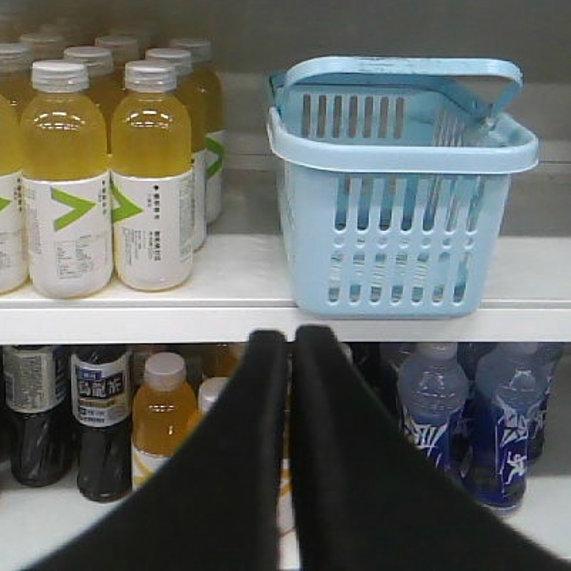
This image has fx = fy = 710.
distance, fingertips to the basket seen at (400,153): 38 centimetres
